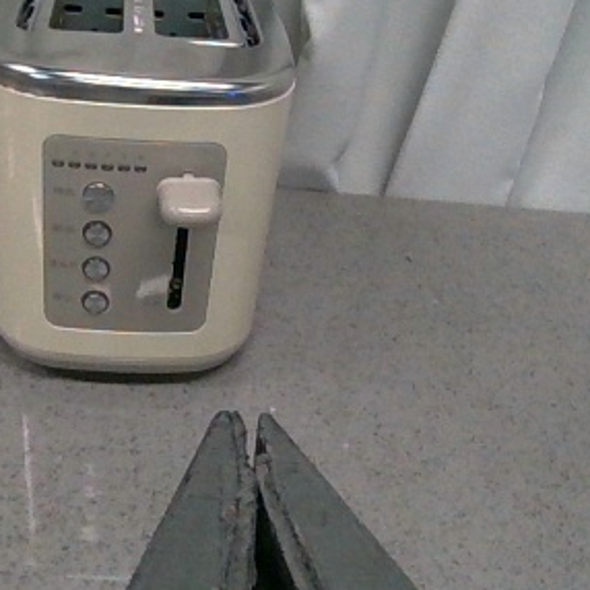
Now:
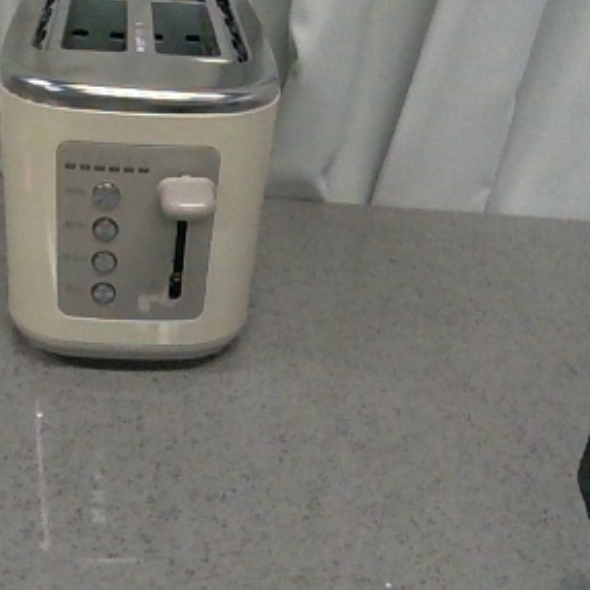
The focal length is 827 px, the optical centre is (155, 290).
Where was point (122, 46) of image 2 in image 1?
[119, 25]
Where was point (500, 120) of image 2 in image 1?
[527, 108]
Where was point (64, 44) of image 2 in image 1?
[54, 23]
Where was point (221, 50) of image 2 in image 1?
[229, 31]
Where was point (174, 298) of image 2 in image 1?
[173, 308]
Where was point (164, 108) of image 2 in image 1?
[164, 99]
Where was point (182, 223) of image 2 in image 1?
[183, 229]
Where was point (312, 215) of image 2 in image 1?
[322, 208]
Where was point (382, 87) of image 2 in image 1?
[401, 70]
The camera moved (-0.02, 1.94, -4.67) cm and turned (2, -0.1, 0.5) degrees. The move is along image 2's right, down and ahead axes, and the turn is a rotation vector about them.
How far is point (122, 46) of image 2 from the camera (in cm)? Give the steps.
In image 1: (119, 25)
Lens distortion: small
Corrected for the turn = (119, 25) rotated by (-2, 0.1, -0.5) degrees = (119, 57)
Disparity in y = 57 - 46 = 11 px
Pixels from centre = 57 - 290 = -233 px
Depth = (focal length · move down - pixels from centre · move ahead) / disparity = (827 · 1.94 - (-233) · (-4.67)) / 11 = (1604.38 - 1088.11) / 11 = 516.27 / 11 = 46.9 cm
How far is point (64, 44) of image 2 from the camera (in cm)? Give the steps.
In image 1: (54, 23)
Lens distortion: small
Corrected for the turn = (54, 23) rotated by (-2, 0.1, -0.5) degrees = (54, 55)
Disparity in y = 55 - 44 = 11 px
Pixels from centre = 55 - 290 = -235 px
Depth = (focal length · move down - pixels from centre · move ahead) / disparity = (827 · 1.94 - (-235) · (-4.67)) / 11 = (1604.38 - 1097.45) / 11 = 506.93 / 11 = 46.1 cm
